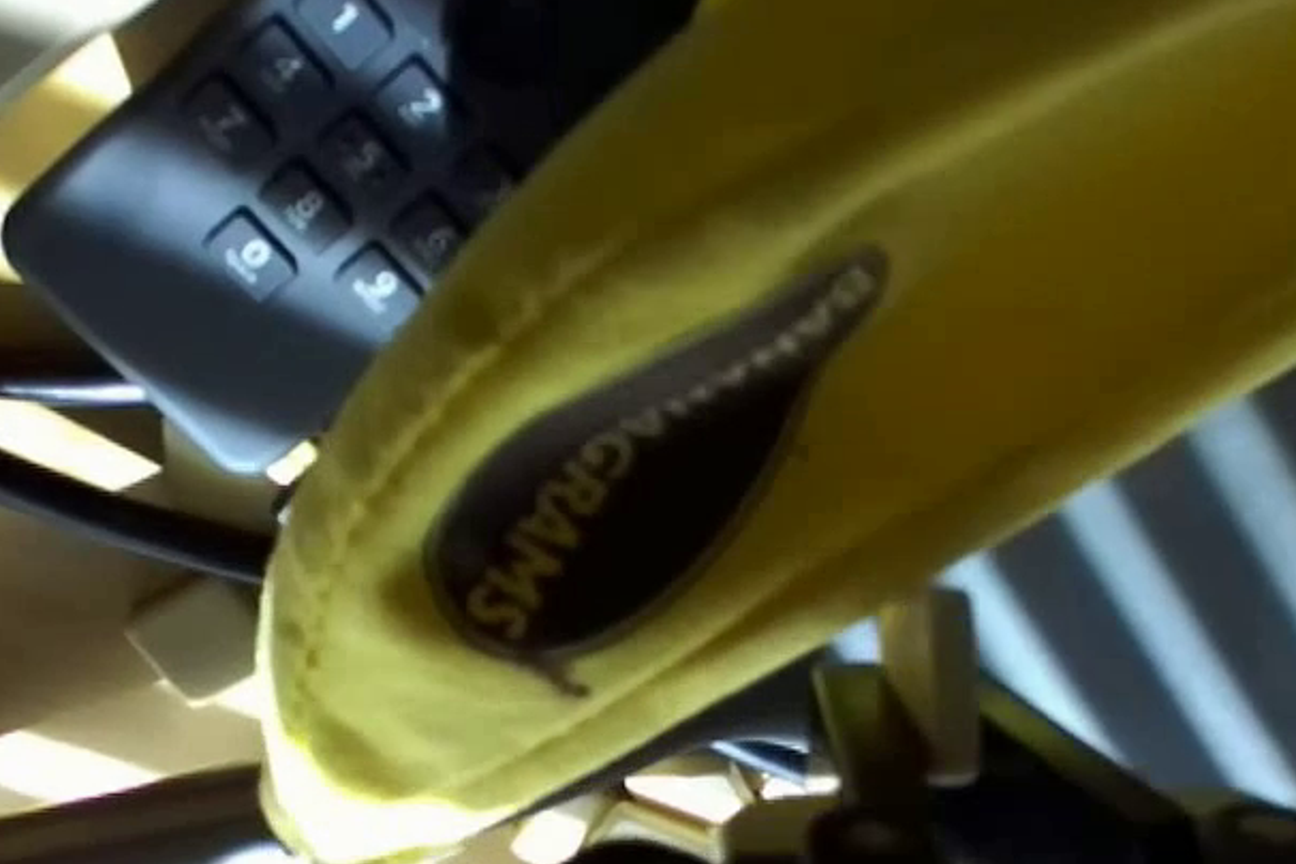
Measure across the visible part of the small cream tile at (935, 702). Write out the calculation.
True size ≈ 2.0 cm
Edges: (919, 590), (947, 785)
Apparent size = √((947 − 919)² + (785 − 590)²) = 197 px
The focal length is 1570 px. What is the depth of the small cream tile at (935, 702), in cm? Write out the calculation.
Depth = focal length × true size ÷ apparent size = 1570 × 2.0 ÷ 197 = 15.9 cm
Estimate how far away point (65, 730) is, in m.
0.258
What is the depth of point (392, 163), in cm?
19.1
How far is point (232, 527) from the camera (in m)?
0.235
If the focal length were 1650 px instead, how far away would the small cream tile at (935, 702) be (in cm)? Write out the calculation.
Depth = focal length × true size ÷ apparent size = 1650 × 2.0 ÷ 197 = 16.8 cm
